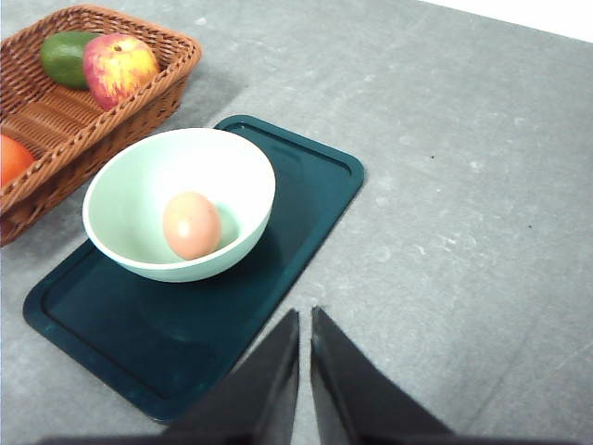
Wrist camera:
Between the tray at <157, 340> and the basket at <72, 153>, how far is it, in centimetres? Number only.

16.6

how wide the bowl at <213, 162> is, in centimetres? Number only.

12.8

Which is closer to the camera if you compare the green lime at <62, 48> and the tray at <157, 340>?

tray

